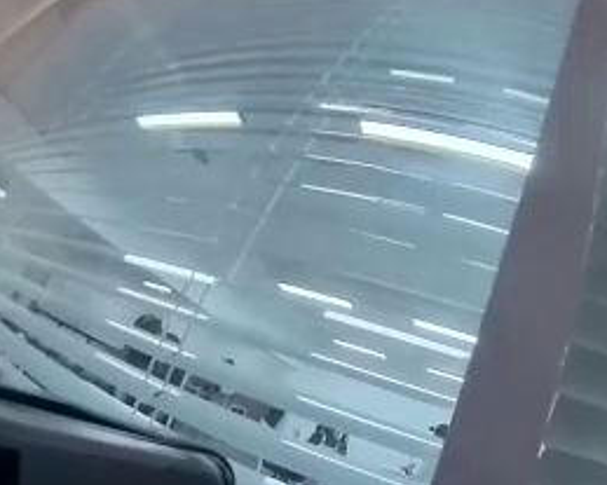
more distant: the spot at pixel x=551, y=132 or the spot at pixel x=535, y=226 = the spot at pixel x=551, y=132
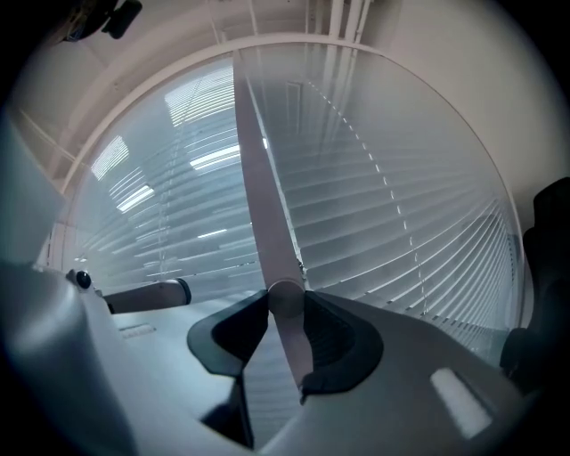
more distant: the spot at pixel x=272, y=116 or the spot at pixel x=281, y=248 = the spot at pixel x=272, y=116
